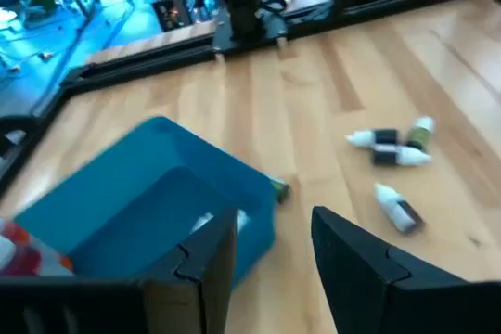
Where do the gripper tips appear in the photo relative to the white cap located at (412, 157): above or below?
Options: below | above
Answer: below
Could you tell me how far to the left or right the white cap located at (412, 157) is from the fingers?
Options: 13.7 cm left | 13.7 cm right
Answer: 13.7 cm right
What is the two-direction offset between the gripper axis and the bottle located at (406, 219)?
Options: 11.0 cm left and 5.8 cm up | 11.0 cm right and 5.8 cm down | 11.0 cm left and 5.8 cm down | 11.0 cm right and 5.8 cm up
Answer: 11.0 cm right and 5.8 cm down
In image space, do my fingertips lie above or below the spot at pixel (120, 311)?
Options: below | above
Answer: above
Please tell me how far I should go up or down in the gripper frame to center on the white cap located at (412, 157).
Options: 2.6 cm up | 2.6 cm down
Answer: 2.6 cm down
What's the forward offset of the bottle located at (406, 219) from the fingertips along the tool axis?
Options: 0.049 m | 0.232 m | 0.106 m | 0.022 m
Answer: 0.106 m
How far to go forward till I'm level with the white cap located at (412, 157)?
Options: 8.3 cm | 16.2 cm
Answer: 16.2 cm
